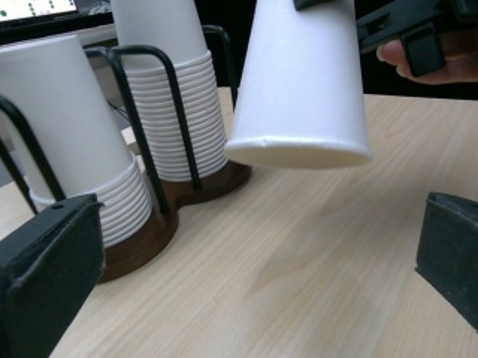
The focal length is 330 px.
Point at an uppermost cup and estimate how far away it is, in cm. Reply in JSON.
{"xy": [159, 24], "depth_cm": 23.1}
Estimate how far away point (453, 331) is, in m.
0.15
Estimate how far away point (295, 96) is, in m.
0.15
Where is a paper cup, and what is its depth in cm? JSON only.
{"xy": [299, 123], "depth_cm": 14.3}
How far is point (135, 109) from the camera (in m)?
0.21
